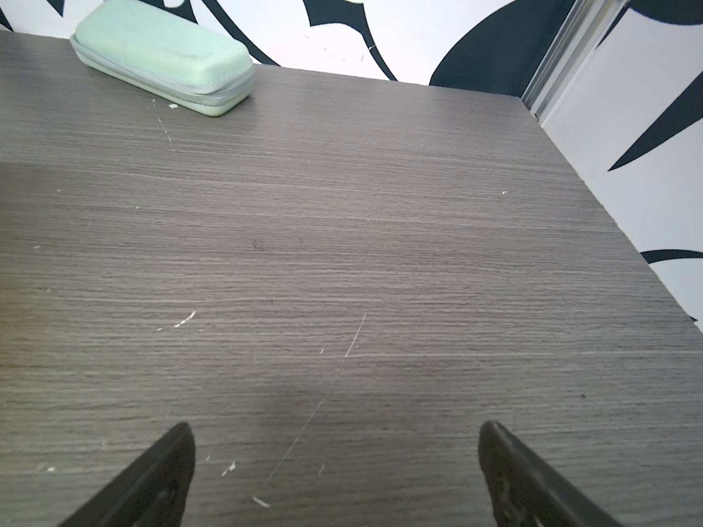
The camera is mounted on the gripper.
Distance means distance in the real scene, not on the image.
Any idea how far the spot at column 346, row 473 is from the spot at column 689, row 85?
~41.4 cm
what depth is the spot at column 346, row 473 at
~12.6 cm
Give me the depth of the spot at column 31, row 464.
~11.1 cm
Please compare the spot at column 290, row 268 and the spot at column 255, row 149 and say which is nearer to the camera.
the spot at column 290, row 268
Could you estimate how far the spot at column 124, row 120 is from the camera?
~24.6 cm
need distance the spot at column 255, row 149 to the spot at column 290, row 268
~12.3 cm
